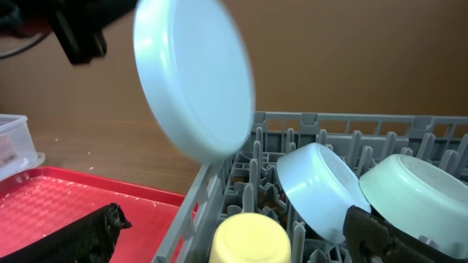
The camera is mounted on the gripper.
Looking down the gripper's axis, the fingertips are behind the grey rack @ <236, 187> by 23 cm.
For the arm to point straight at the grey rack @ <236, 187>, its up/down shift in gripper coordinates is 17 cm down.
